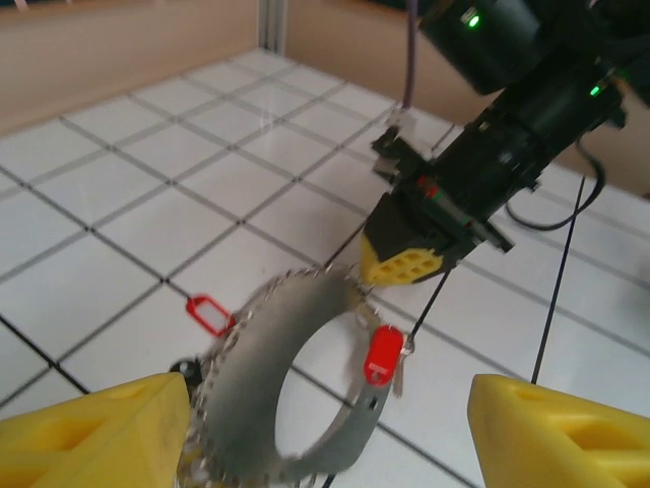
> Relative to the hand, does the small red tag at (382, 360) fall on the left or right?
Right
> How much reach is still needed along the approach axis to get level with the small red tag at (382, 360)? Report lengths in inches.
6.0 inches
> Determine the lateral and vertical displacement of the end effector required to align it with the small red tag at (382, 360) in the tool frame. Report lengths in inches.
1.6 inches to the right / 5.0 inches down
